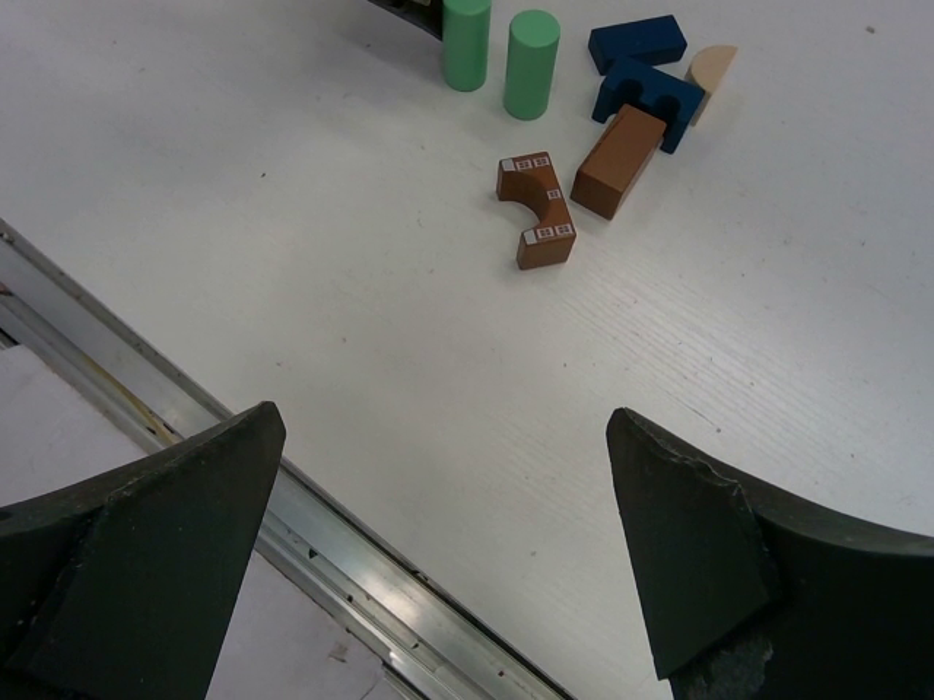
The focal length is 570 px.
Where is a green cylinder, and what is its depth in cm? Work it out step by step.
Pixel: (533, 28)
Endpoints: (507, 62), (553, 66)
Size in the image = sqrt((553 - 507)^2 + (66 - 62)^2) = 46 px
Real size ≈ 2.8 cm
Distance = focal length * real size / size in the image = 570 * 2.8 / 46 = 34.7 cm
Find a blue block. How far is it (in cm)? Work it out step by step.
Pixel: (653, 43)
Endpoints: (591, 53), (683, 36)
Size in the image = sqrt((683 - 591)^2 + (53 - 36)^2) = 94 px
Real size ≈ 6.3 cm
Distance = focal length * real size / size in the image = 570 * 6.3 / 94 = 38.2 cm
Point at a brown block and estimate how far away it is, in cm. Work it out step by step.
Pixel: (607, 174)
Endpoints: (586, 208), (647, 114)
Size in the image = sqrt((647 - 586)^2 + (208 - 114)^2) = 112 px
Real size ≈ 6.6 cm
Distance = focal length * real size / size in the image = 570 * 6.6 / 112 = 33.6 cm
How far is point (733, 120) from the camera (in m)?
0.380
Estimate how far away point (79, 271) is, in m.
0.339
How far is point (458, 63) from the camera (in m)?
0.364
